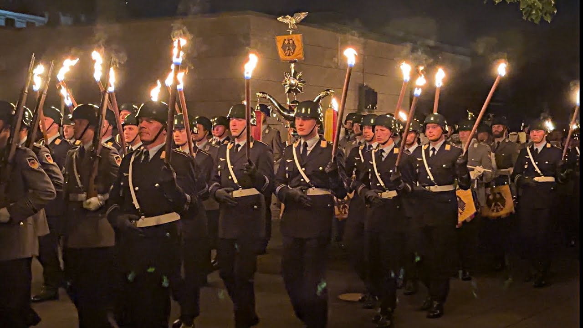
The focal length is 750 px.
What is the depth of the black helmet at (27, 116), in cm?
672.3
